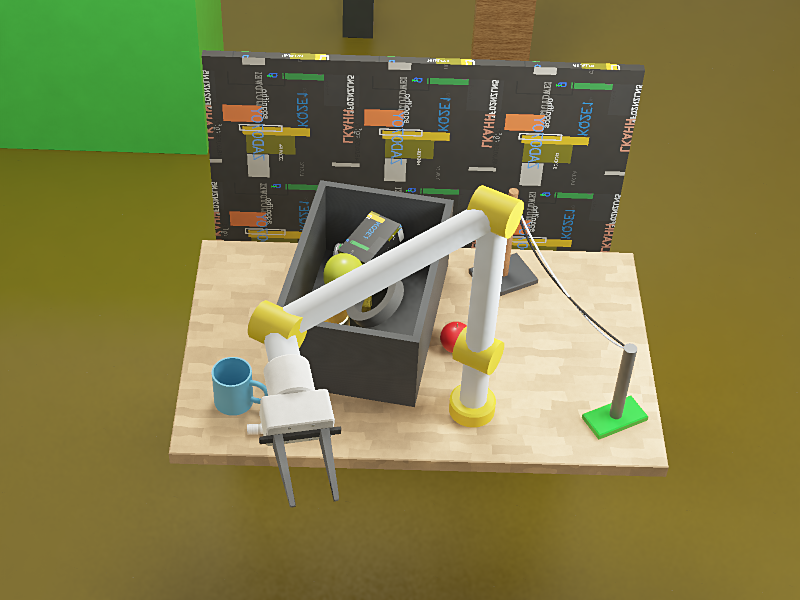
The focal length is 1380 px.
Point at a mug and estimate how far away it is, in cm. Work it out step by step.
Pixel: (234, 386)
Edge pixels: (216, 363), (249, 408)
Apparent size = √((249 - 216)² + (408 - 363)²) = 56 px
Real size ≈ 9.7 cm
Distance = focal length · real size / apparent size = 1380 · 9.7 / 56 = 239.0 cm
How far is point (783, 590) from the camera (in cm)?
312.6
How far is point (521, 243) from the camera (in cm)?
311.6
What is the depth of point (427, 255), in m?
2.109
